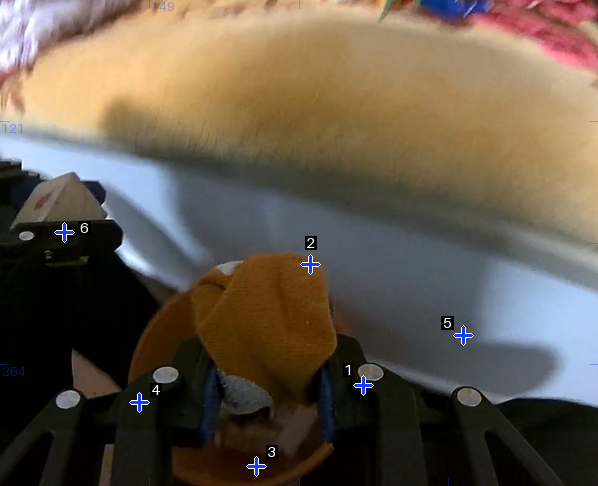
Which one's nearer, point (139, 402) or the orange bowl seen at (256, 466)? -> point (139, 402)
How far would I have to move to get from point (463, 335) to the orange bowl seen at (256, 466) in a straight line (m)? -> approximately 0.328 m
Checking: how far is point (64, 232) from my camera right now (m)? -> approximately 0.123 m
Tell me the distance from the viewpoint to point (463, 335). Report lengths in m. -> approximately 0.284 m
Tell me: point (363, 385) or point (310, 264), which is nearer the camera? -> point (363, 385)
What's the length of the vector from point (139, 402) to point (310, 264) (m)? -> approximately 0.063 m
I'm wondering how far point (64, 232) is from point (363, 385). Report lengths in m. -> approximately 0.138 m
